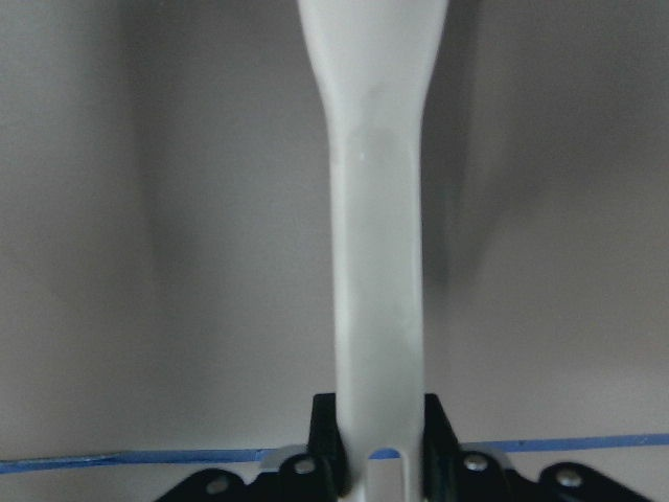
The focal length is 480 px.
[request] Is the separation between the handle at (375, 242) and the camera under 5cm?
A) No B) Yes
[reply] A
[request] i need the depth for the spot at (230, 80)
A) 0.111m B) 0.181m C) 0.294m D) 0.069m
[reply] B
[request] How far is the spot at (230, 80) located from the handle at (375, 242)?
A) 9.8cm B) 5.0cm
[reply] A
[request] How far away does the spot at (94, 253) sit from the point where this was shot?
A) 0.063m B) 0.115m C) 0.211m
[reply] C
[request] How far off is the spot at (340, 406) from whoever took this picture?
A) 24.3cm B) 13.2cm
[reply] B
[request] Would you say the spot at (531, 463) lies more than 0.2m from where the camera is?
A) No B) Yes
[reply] B
